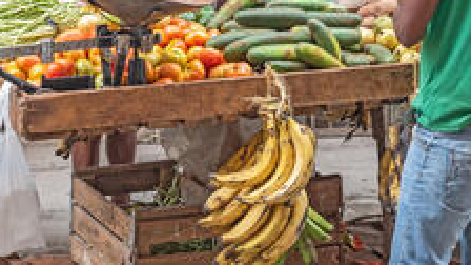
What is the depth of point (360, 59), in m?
4.797
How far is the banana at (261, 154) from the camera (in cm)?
450.8
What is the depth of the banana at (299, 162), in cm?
445.7
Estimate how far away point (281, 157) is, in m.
4.492
